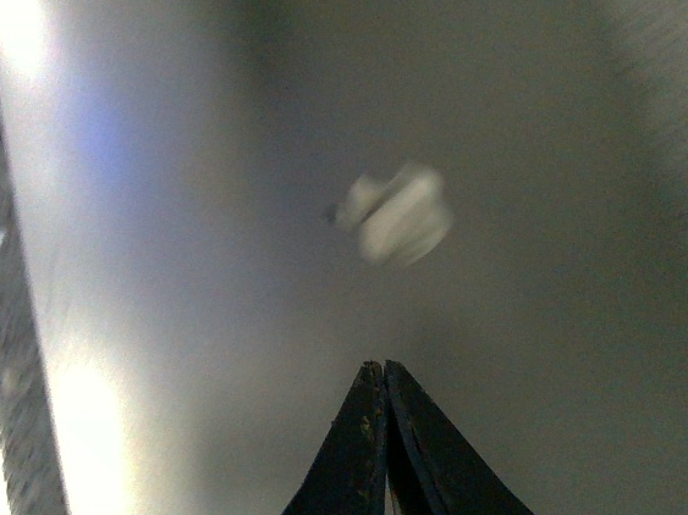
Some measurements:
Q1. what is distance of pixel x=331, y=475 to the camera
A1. I'd estimate 67 millimeters.

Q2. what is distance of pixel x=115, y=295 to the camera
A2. I'd estimate 137 millimeters.

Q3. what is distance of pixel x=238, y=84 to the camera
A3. I'd estimate 159 millimeters.

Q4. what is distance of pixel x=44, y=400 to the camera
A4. I'd estimate 131 millimeters.

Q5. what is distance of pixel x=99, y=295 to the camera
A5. I'd estimate 136 millimeters.

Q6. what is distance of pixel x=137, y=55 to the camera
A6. I'd estimate 154 millimeters.

